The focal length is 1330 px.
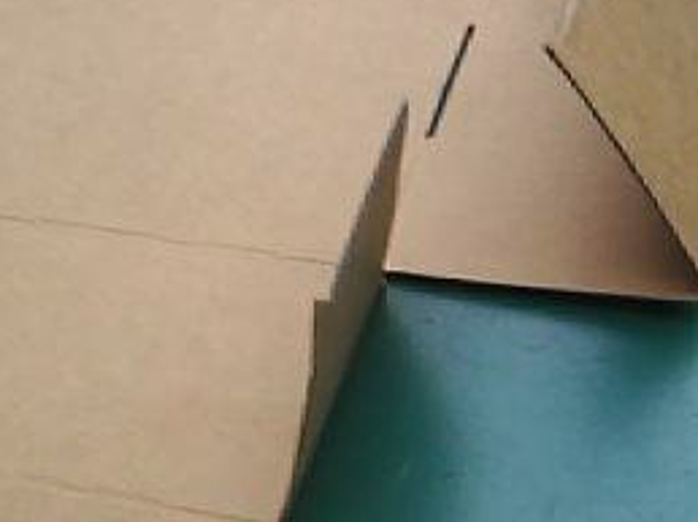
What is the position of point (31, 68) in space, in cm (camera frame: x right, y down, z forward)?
(-11.7, -7.1, 50.5)

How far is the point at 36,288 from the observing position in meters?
0.435

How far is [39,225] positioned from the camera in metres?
0.453

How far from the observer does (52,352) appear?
417 millimetres

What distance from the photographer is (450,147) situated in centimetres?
44.8

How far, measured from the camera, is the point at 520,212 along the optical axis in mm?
424

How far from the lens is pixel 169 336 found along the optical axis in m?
0.414

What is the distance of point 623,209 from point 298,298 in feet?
0.347

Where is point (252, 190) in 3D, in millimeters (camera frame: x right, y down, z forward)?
(-32, -23, 449)

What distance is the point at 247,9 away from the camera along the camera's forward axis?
511mm

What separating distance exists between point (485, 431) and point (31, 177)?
19.1 cm

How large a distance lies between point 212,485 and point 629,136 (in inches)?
5.94

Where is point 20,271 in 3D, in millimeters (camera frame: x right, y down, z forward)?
(-106, 4, 440)

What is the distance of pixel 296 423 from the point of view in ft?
1.267

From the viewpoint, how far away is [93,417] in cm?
39.9

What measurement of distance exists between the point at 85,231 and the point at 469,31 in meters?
0.154

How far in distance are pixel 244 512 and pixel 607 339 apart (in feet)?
0.380

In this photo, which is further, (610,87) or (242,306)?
(242,306)

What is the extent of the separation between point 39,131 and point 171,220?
7.1cm
